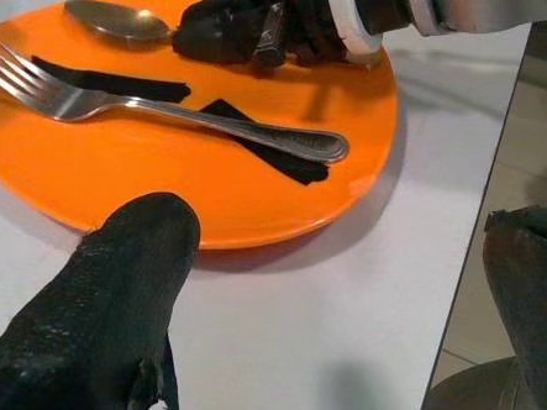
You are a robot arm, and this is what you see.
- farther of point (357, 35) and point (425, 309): point (357, 35)
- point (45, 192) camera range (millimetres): 214
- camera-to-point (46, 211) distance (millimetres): 206
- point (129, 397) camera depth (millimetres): 72
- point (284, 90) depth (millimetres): 268
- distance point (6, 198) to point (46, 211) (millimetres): 32
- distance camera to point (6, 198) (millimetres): 224
